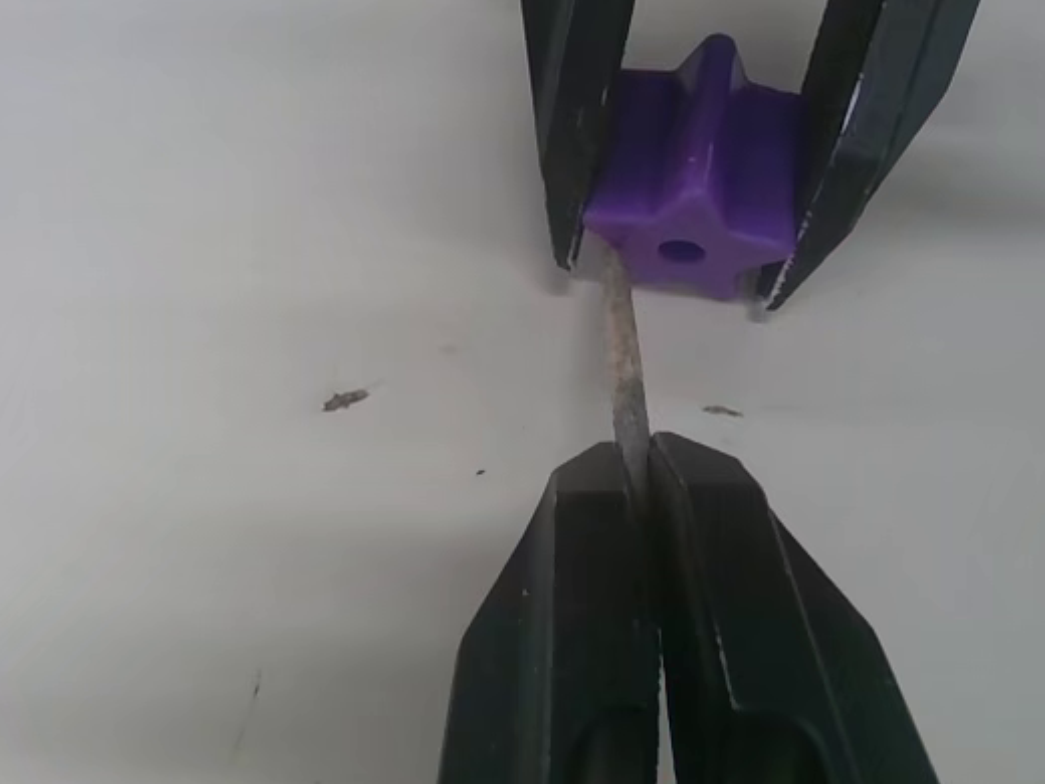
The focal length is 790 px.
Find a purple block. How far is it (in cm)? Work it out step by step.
Position in the image: (694, 193)
Edge pixels: (680, 282), (726, 37)
Apparent size = √((726 − 680)² + (282 − 37)²) = 249 px
Physical size ≈ 3.8 cm
Distance = focal length × physical size ÷ apparent size = 790 × 3.8 ÷ 249 = 12.1 cm
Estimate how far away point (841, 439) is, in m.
0.12
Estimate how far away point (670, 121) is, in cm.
12.3
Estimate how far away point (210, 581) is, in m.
0.11
